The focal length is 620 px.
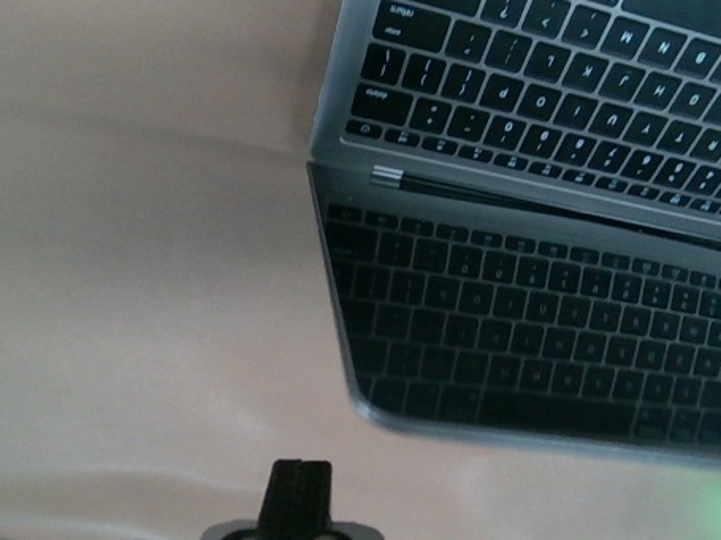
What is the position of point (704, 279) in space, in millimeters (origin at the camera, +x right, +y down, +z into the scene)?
(181, 5, 329)

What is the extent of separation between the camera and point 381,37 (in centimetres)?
26.4

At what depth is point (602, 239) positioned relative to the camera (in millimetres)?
325

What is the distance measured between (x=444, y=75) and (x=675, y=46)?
0.10 meters

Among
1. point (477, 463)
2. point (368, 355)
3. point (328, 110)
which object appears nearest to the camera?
point (368, 355)

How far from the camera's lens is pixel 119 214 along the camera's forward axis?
0.31 m

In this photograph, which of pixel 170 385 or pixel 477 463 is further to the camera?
pixel 477 463

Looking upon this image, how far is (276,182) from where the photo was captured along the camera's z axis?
0.31 m

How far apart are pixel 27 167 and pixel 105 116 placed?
51 mm

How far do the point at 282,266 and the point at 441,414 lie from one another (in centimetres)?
20.6

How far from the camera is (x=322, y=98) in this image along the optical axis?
28.0 centimetres

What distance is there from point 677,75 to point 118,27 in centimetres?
25.1

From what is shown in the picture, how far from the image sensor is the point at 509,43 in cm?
26.9

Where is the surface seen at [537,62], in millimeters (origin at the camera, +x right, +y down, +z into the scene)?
(79, -93, 276)

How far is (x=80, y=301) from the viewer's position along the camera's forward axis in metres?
0.35

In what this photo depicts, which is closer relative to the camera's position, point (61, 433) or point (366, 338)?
point (366, 338)

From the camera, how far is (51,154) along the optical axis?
11.42 inches
